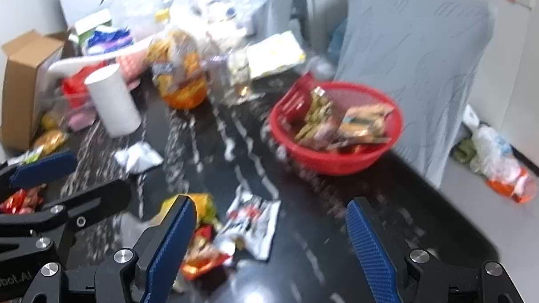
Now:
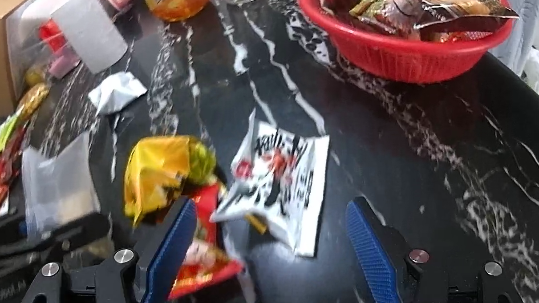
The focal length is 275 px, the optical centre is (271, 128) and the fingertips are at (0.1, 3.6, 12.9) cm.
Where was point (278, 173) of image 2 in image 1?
[251, 217]
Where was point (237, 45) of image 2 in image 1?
[228, 138]
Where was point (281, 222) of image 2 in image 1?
[251, 241]
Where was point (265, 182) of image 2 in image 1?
[244, 222]
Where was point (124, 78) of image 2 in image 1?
[144, 149]
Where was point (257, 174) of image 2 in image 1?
[240, 218]
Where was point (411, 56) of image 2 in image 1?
[328, 163]
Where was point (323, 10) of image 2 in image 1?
[283, 128]
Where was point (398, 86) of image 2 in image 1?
[324, 176]
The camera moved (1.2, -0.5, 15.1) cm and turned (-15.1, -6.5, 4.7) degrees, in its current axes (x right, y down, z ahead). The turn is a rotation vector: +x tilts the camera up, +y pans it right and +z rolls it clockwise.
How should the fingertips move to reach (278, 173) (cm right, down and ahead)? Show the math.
Match in image 1: (251, 217)
Lens distortion: too large to triangulate
Depth by eye ≈ 14.2 cm
Right of the camera = (x − centre x) × depth / focal length = (278 − 271) × 14.2 / 275 = 0.4 cm
Down from the camera = (y − centre y) × depth / focal length = (173 − 128) × 14.2 / 275 = 2.3 cm
Offset = (right, down, depth) − fingertips = (0.4, 2.3, 14.2) − (0.1, 3.6, 12.9) = (0.3, -1.3, 1.3) cm
Between the fingers? no
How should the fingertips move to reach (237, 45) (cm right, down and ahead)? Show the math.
Match in image 1: (228, 138)
Lens distortion: too large to triangulate
Depth by eye ≈ 28.4 cm
Right of the camera ≈ -3.6 cm
Down from the camera ≈ -8.9 cm
Offset = (right, down, depth) − fingertips = (-3.6, -8.9, 28.4) − (0.1, 3.6, 12.9) = (-3.7, -12.5, 15.5) cm
Between the fingers? no
